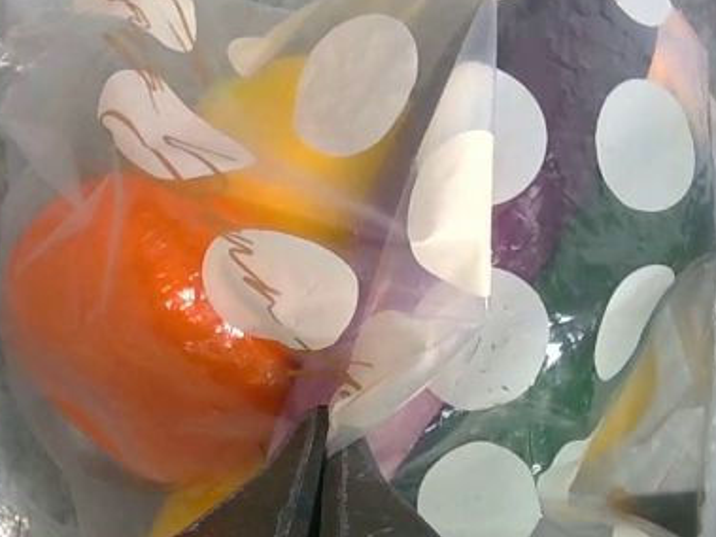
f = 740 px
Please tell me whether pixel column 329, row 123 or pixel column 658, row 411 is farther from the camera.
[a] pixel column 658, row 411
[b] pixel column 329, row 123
a
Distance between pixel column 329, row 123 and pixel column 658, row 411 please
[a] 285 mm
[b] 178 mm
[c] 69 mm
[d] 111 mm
d
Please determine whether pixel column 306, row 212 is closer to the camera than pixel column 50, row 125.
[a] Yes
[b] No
a
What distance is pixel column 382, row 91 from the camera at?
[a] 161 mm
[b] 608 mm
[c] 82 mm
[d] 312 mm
a
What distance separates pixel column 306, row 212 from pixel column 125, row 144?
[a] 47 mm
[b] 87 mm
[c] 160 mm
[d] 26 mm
a
